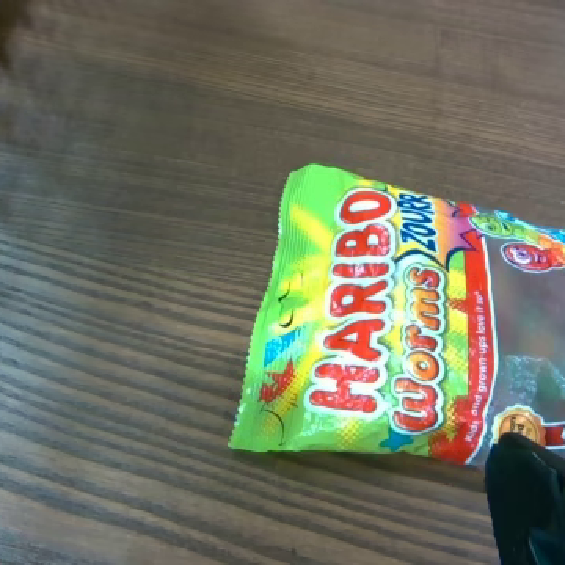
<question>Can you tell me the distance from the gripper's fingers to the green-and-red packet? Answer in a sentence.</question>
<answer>The separation between the fingertips and the green-and-red packet measures 12.5cm.</answer>
